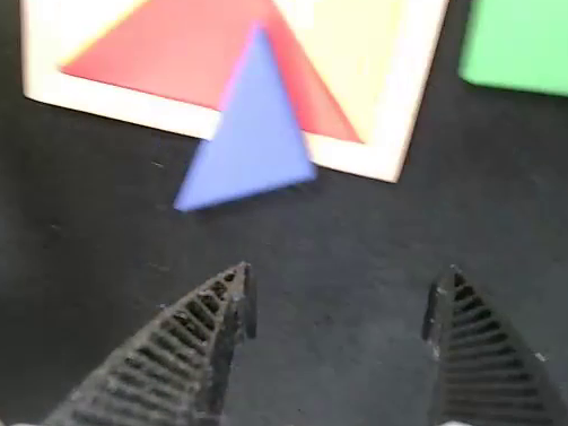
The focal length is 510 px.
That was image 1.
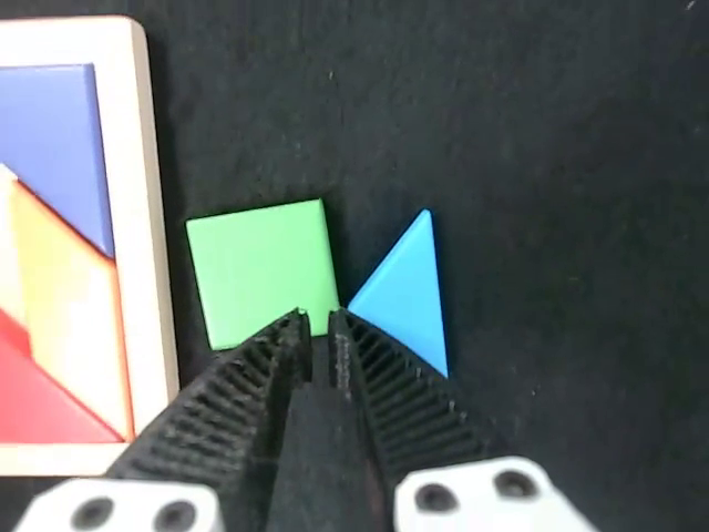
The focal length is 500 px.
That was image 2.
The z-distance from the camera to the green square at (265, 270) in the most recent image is 13.4 cm.
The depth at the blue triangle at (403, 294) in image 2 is 13.5 cm.
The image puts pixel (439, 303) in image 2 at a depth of 13.6 cm.
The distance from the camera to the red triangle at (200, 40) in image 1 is 16.4 cm.
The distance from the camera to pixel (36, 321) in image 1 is 21.4 cm.
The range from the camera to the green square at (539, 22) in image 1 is 15.0 cm.
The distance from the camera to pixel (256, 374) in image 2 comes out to 10.6 cm.
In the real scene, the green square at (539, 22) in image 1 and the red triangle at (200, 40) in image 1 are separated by 10.3 cm, point to point.
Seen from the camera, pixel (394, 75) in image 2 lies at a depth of 13.4 cm.
